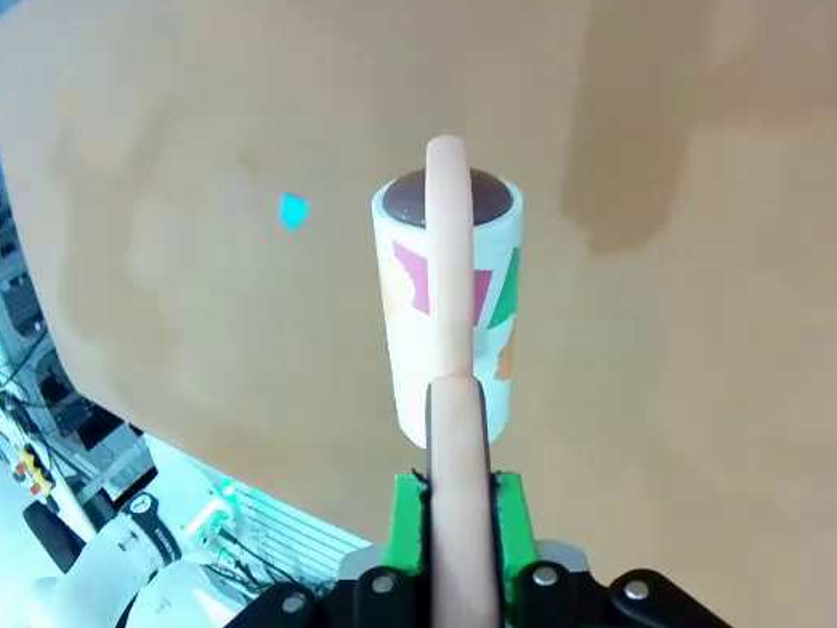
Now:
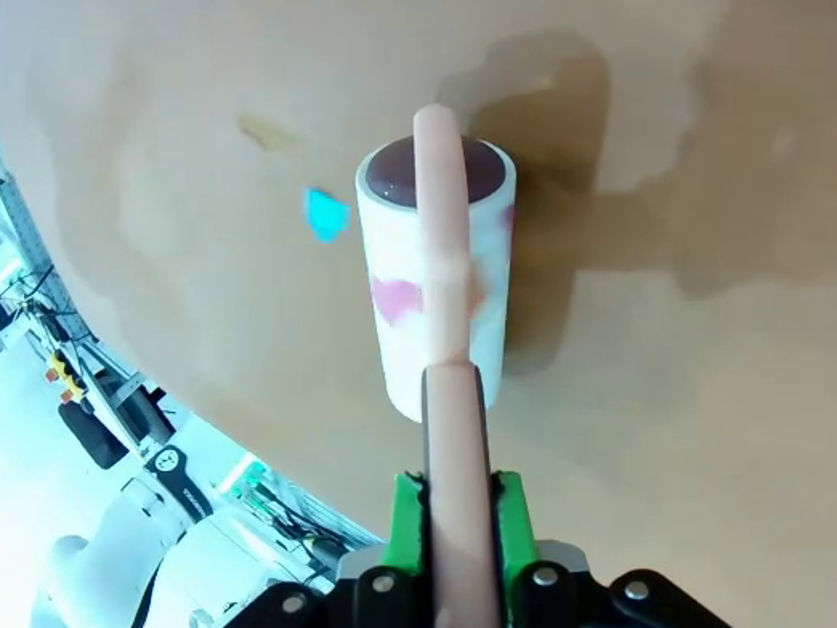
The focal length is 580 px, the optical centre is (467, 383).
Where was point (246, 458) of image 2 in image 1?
[211, 504]
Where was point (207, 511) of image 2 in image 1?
[176, 554]
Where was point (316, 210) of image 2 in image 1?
[288, 210]
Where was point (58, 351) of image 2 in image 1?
[27, 445]
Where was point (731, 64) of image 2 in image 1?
[494, 80]
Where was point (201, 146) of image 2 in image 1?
[208, 182]
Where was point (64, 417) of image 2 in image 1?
[29, 520]
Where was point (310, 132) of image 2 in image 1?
[285, 160]
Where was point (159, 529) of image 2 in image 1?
[133, 563]
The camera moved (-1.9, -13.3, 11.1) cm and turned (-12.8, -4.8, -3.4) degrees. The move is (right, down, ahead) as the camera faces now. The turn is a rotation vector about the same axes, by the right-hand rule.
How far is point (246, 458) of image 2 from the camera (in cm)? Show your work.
Same point in image 1: (211, 504)
Lens distortion: too large to triangulate
Estimated depth ≈ 79.5 cm
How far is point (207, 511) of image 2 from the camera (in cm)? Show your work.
Same point in image 1: (176, 554)
Lens distortion: too large to triangulate
Estimated depth ≈ 77.6 cm
